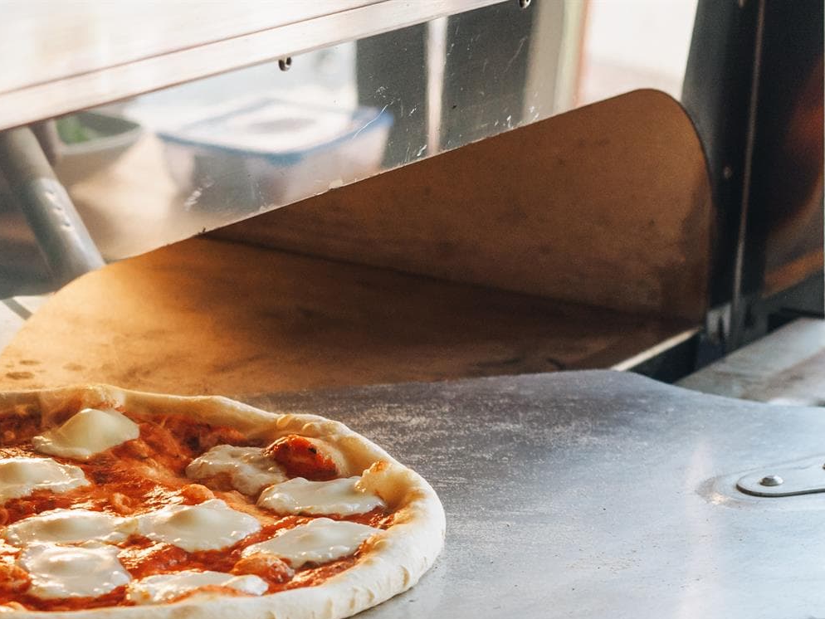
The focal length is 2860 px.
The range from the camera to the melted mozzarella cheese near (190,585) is 1.6 m.
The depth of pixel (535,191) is 2.2 m.
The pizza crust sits 1.5 m from the camera.
